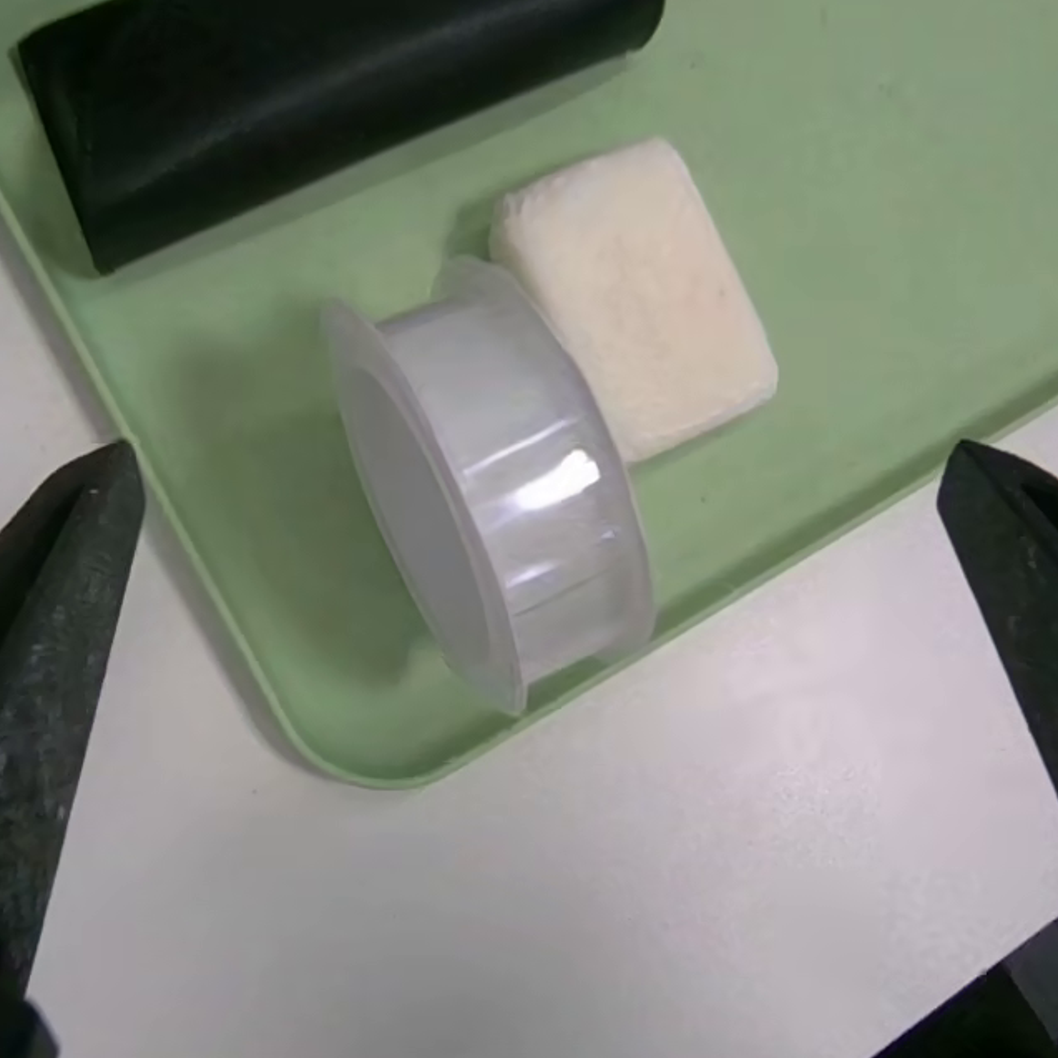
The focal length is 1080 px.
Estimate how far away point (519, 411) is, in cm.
21.5
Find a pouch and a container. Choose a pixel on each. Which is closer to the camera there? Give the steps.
Pouch: at (323, 70), depth ~ 28.0 cm
Container: at (490, 479), depth ~ 21.4 cm
Compare the depths: 21.4 < 28.0
Answer: container
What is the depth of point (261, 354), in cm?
30.6
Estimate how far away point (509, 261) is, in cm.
30.1
